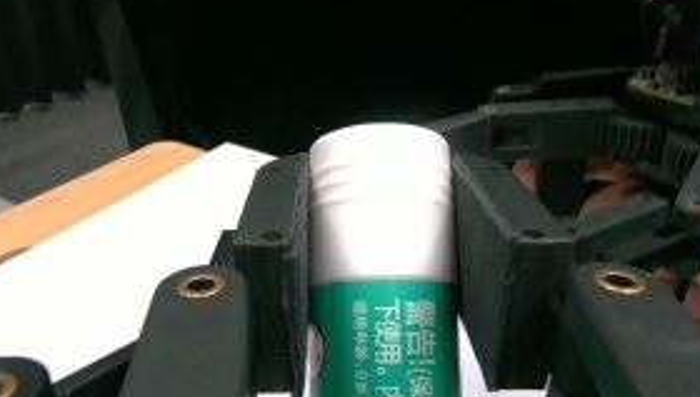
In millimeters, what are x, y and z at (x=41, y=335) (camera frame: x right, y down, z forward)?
(-197, 88, 339)

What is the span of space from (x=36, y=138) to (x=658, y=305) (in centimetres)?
239.3

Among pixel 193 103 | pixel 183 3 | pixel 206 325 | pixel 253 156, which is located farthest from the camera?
pixel 193 103

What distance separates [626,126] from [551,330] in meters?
0.139

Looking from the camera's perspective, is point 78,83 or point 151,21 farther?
point 78,83

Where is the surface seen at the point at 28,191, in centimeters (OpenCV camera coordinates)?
(-105.0, -2.4, 175.5)

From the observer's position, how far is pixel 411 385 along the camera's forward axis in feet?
0.285

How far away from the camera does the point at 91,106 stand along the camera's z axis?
240.6 cm

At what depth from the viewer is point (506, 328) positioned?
3.20 inches

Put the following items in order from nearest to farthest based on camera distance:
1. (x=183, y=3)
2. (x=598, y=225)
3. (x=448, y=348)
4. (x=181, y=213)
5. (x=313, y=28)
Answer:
(x=448, y=348) < (x=598, y=225) < (x=181, y=213) < (x=313, y=28) < (x=183, y=3)

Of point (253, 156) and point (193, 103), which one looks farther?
point (193, 103)

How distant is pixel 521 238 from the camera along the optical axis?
0.254ft

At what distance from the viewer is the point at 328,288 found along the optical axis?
0.094 m

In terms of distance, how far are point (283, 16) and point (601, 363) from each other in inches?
44.85

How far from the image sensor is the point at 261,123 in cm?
129.5

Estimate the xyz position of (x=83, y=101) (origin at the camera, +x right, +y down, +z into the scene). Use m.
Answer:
(-1.205, -0.440, 2.457)

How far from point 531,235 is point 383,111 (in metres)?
0.979

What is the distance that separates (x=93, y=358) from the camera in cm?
32.5

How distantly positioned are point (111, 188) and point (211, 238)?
162mm

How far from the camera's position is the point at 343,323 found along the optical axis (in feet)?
0.299

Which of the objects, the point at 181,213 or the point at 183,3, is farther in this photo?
the point at 183,3

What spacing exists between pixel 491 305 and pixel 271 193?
0.133 feet

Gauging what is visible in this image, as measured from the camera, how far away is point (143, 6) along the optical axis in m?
1.349
